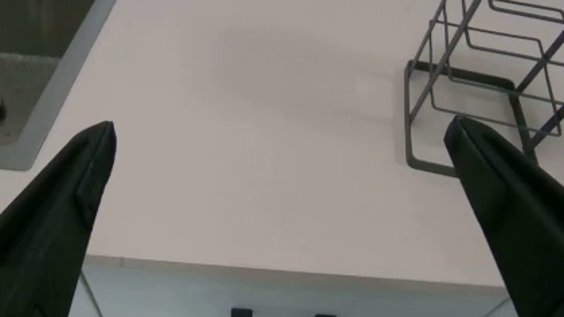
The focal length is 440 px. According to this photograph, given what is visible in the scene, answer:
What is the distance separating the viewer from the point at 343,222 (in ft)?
1.153

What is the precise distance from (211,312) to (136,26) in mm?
324

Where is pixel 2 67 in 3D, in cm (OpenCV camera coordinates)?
(-44.7, -14.5, 66.9)

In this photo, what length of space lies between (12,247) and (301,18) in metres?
0.508

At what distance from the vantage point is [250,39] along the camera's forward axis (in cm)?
50.1

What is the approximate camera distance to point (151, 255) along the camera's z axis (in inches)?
12.17

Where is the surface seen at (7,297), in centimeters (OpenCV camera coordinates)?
(-4.4, 2.2, 6.8)

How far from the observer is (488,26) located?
589mm

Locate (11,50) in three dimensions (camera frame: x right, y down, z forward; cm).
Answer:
(-43.7, -17.5, 67.8)

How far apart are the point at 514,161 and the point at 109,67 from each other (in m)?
0.417

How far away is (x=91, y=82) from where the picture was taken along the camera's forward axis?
0.422 meters

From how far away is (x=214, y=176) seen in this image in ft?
1.199

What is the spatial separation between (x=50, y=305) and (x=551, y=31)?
0.684m

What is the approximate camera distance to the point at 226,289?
360mm

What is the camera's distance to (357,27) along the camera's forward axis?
54.5cm

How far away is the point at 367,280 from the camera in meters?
0.325

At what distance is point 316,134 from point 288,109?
0.041 meters

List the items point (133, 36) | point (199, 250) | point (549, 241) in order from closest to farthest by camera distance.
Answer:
1. point (549, 241)
2. point (199, 250)
3. point (133, 36)

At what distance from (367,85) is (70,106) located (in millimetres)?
298

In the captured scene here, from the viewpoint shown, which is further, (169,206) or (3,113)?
(3,113)

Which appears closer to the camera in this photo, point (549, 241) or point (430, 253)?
point (549, 241)

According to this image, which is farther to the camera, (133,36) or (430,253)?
(133,36)

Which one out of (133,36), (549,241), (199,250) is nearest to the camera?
(549,241)
